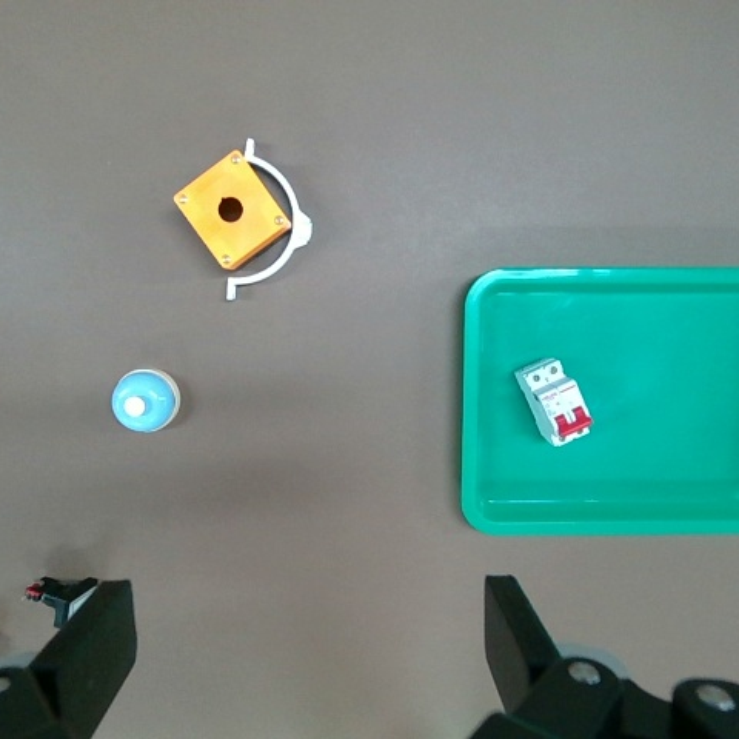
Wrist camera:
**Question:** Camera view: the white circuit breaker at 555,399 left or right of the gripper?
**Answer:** right

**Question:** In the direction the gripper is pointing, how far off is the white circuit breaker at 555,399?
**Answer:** 36.9 centimetres

